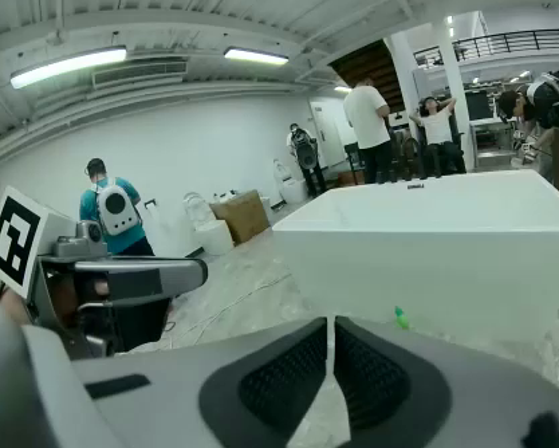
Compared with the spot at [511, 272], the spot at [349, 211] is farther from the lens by 1.1 metres.
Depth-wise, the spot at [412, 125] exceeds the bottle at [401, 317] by 2.2 metres.
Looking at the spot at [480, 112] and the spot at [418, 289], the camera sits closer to the spot at [418, 289].
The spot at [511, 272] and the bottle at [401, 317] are 0.5 metres apart.
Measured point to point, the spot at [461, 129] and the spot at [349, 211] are 2.6 metres apart.
